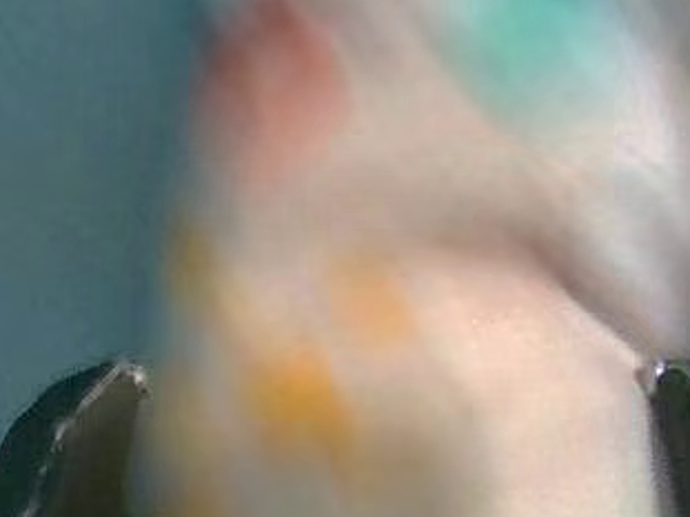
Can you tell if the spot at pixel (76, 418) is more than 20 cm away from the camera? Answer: No
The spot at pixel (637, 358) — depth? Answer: 10.7 cm
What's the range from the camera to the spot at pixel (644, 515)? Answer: 10.1 cm
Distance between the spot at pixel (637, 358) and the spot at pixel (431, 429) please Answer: 2.6 cm
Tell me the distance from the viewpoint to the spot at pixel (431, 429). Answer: 10.3 cm
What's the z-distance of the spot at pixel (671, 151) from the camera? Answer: 10.7 cm
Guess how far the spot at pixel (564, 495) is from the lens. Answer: 10.2 cm
